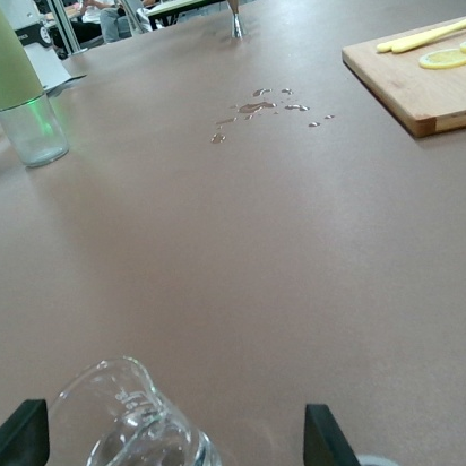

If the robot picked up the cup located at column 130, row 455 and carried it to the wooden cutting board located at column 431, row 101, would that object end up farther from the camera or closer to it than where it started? Farther.
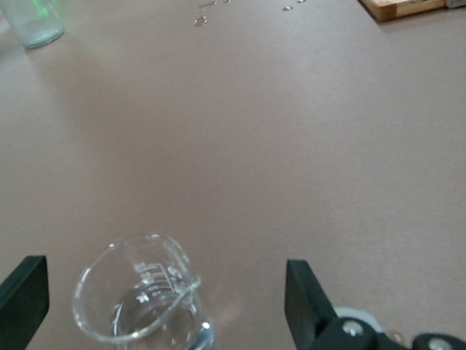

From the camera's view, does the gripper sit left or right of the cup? Right.
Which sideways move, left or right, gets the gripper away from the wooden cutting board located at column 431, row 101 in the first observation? Left.
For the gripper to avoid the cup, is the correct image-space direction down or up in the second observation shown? Up.
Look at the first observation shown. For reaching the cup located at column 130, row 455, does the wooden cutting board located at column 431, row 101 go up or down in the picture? Down.
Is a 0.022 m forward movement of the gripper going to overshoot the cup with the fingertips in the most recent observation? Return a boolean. False
